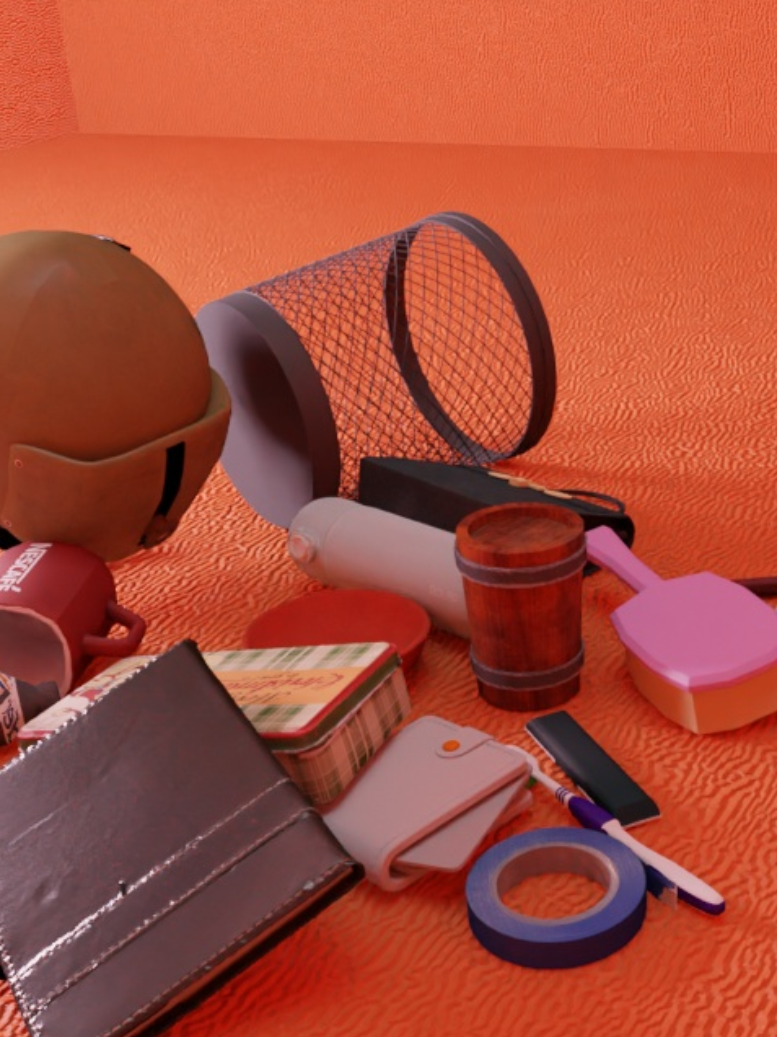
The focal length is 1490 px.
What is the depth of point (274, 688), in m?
0.832
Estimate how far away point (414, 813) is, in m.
0.786
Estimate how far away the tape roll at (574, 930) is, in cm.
74.7
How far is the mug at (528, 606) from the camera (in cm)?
94.8
